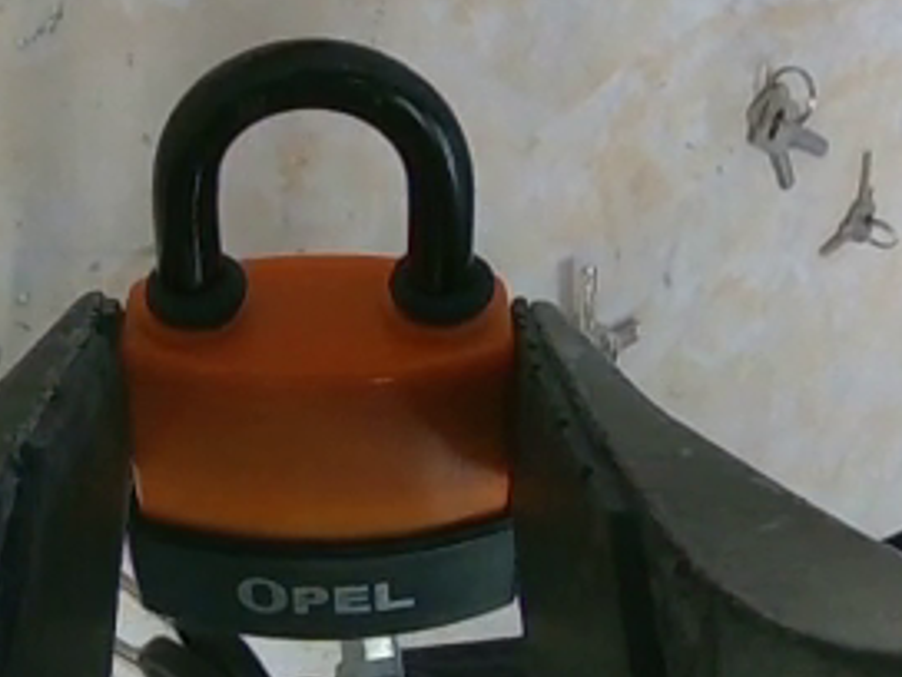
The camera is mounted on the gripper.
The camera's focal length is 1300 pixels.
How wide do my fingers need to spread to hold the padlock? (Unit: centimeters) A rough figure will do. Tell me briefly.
The width across the padlock works out to 4 cm.
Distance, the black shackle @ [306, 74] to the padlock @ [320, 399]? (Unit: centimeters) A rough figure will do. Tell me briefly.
The direct distance between the black shackle @ [306, 74] and the padlock @ [320, 399] works out to 3 cm.
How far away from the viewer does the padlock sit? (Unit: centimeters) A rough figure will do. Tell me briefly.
In camera coordinates, the padlock has a depth of 13 cm.
